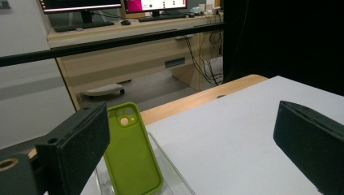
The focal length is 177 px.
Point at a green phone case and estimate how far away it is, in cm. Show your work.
Position in the image: (132, 154)
Endpoints: (105, 159), (150, 144)
Size in pixels = √((150 − 105)² + (159 − 144)²) = 47 px
Real size ≈ 7.5 cm
Depth = focal length × real size ÷ size in pixels = 177 × 7.5 ÷ 47 = 28.2 cm
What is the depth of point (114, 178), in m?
0.274
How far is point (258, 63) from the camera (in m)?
1.398
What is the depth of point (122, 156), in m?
0.285
